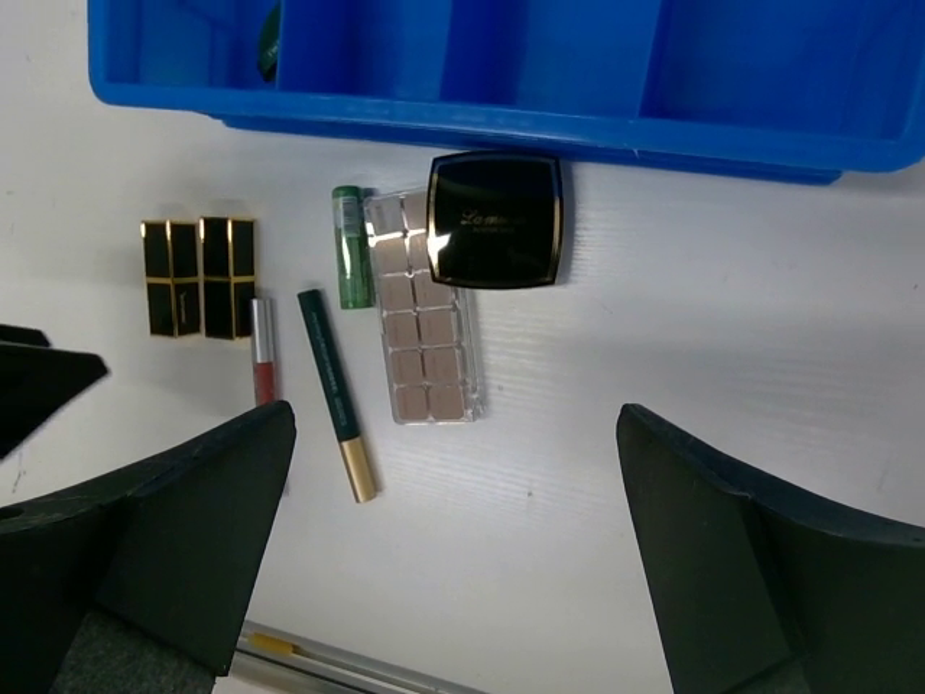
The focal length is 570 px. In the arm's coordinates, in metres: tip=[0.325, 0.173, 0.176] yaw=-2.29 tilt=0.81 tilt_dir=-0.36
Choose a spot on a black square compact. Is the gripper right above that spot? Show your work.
Black square compact: at (496, 216)
Spot straight below the gripper: (572, 342)
Gap right in the picture ~ -0.033 m
Gap up in the picture ~ 0.064 m
Picture right, in the arm's axes = (cos(yaw), sin(yaw)) = (cos(-2.29), sin(-2.29)) = (-0.659, -0.752)
Picture up, in the arm's axes = (-sin(yaw), cos(yaw)) = (0.752, -0.659)
Move = gap right * picture right + gap up * picture up = -0.033 * (-0.659, -0.752) + 0.064 * (0.752, -0.659) = (0.070, -0.017) m
New position = tip + move = (0.325, 0.173) + (0.070, -0.017) = (0.395, 0.156) m
Distance to move = sqrt(0.070**2 + (-0.017)**2) = 0.072 m
Lined up (within 0.02 m)? 0.072 >= 0.02, so no
